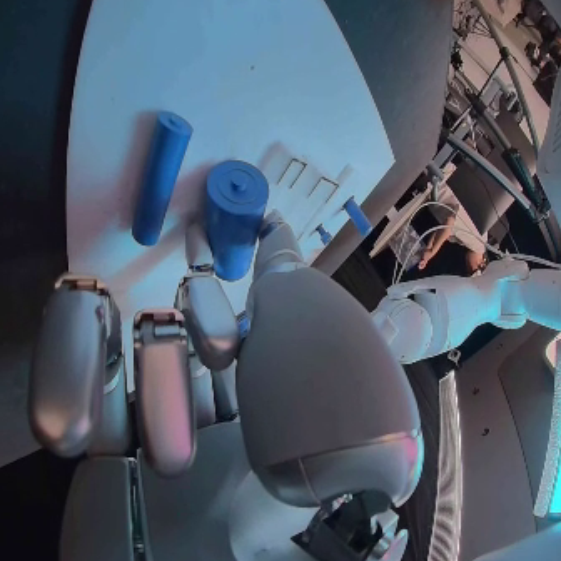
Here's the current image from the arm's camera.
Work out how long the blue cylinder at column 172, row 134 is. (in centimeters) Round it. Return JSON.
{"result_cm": 5}
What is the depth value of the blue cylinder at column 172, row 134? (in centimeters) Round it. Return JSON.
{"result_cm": 7}
